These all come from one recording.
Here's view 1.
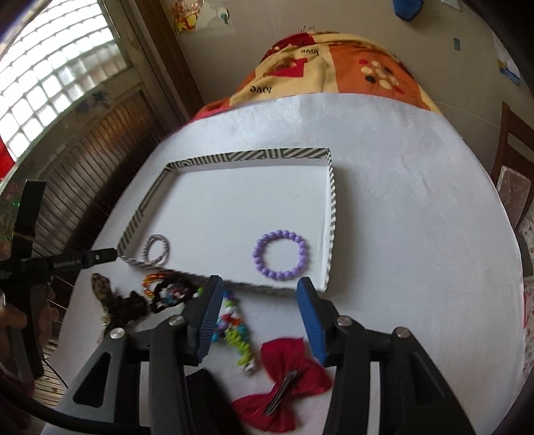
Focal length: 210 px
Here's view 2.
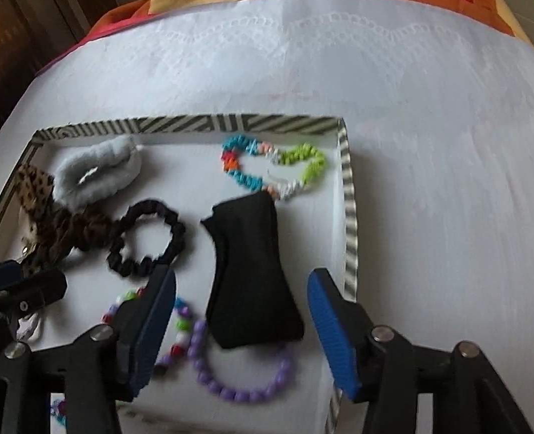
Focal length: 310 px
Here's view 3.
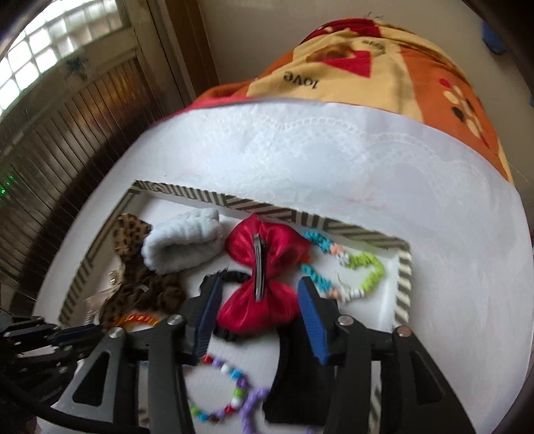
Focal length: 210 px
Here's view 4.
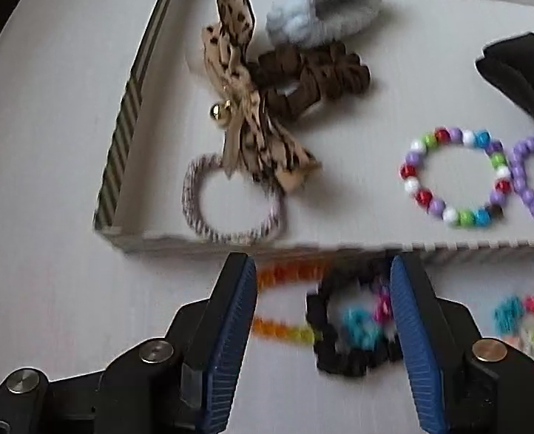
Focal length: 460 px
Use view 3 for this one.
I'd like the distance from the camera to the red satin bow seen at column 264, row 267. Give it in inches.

6.3 inches or so.

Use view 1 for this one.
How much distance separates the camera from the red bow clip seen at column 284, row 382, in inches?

The depth is 5.9 inches.

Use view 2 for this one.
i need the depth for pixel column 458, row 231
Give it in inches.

8.2 inches.

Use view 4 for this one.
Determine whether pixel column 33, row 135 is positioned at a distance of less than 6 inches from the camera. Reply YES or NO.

NO

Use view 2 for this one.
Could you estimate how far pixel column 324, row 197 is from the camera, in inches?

Pixel column 324, row 197 sits about 9.1 inches away.

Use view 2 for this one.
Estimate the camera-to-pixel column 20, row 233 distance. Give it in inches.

9.4 inches from the camera.

